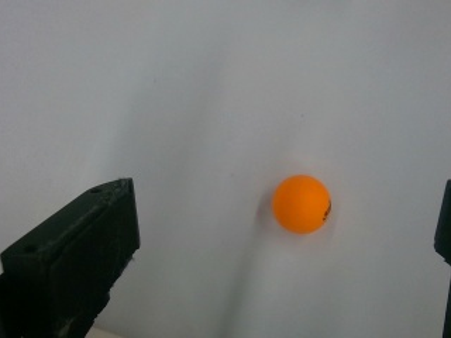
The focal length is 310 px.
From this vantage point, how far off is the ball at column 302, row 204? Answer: 19.8 cm
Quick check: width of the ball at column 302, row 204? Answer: 3.9 cm
